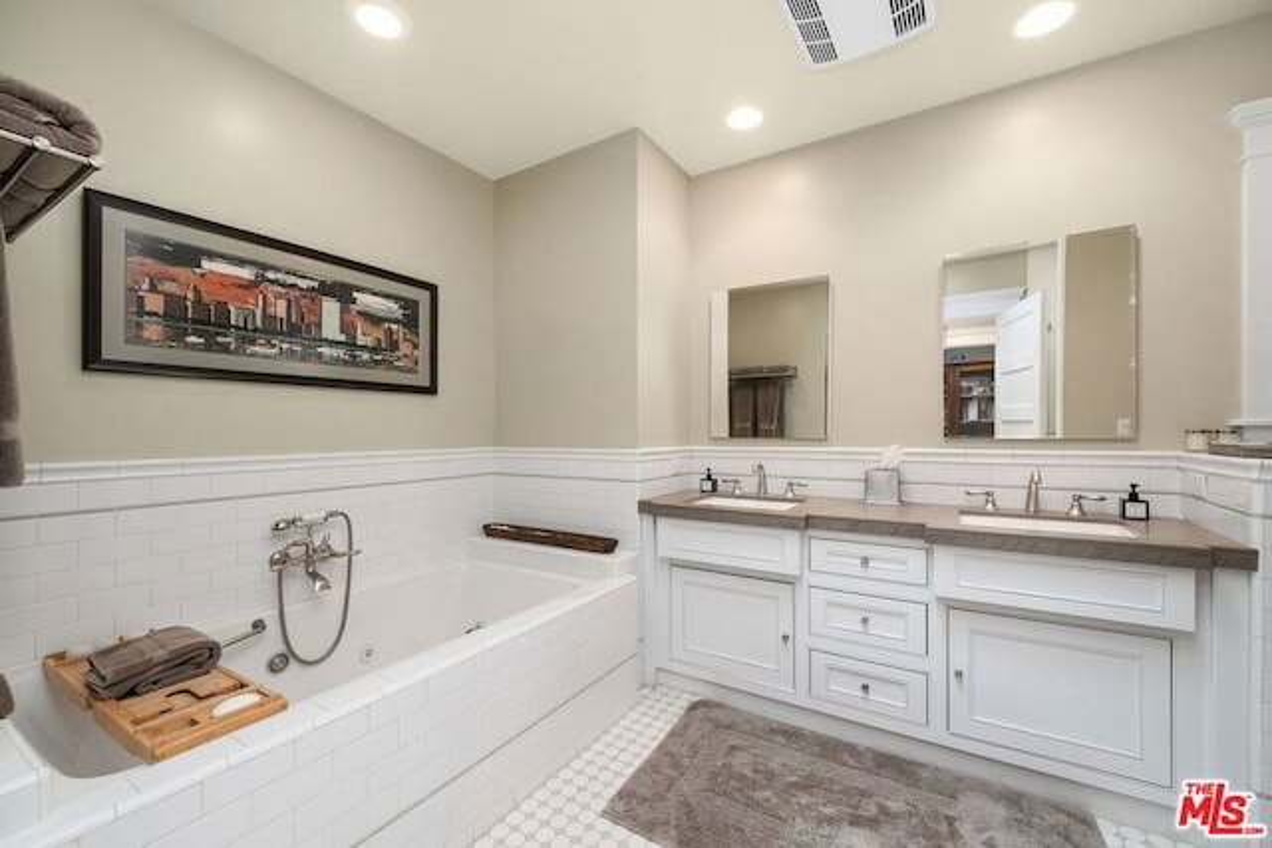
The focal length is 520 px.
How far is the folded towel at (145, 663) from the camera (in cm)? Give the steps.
Endpoints: (85, 685), (218, 641)
True span ≈ 37.4 cm
Span in pixels = √((218 − 85)² + (685 − 641)²) = 140 px
Depth = focal length × true span ÷ span in pixels = 520 × 37.4 ÷ 140 = 138.9 cm
